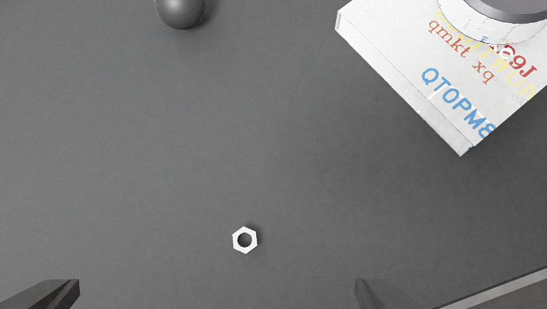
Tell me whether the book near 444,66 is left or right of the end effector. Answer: right
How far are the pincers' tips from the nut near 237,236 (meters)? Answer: 0.19 m
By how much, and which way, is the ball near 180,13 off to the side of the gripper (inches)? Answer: left 2 in
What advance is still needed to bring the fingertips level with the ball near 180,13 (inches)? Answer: 9 in
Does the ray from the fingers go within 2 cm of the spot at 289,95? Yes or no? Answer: no
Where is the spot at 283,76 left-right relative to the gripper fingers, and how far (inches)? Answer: right 1 in
